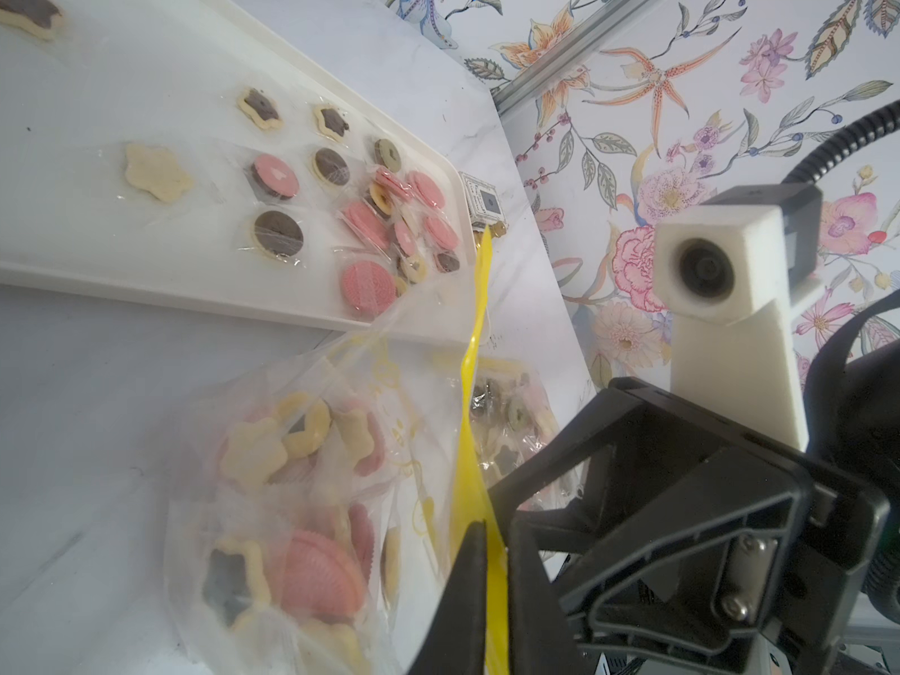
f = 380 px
range to the white tray at pixel (x=143, y=73) from gripper tips (mm) = 316
the yellow strip at pixel (x=473, y=509) camera depth (mm) = 97
the yellow strip at pixel (x=473, y=509) in-plane TCP correction (mm; positive means right and down) = (-7, -6)
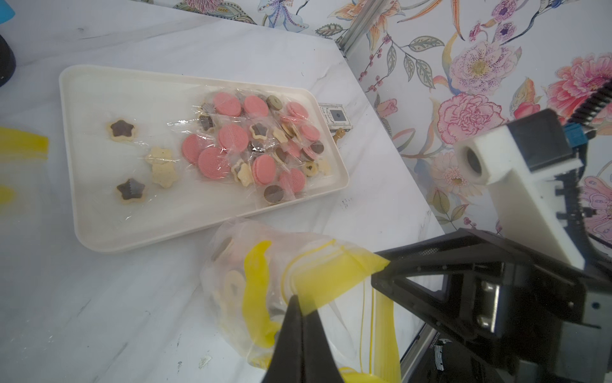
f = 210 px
range to the white tray at pixel (x=151, y=97) from gripper tips (mm) = 347
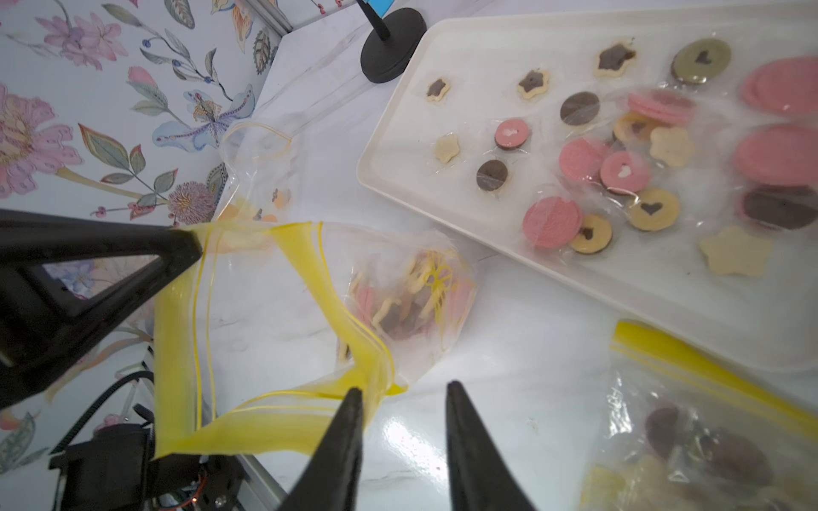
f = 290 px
range to the ziploc bag at pixel (x=279, y=327) from gripper tips (mm) = 359
